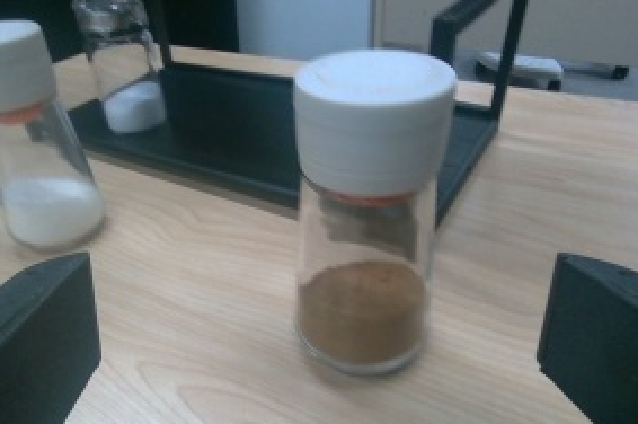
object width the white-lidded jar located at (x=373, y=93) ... 4.7 cm
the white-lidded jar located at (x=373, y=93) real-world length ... 12.4 cm
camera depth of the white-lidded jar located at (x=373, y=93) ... 14.0 cm
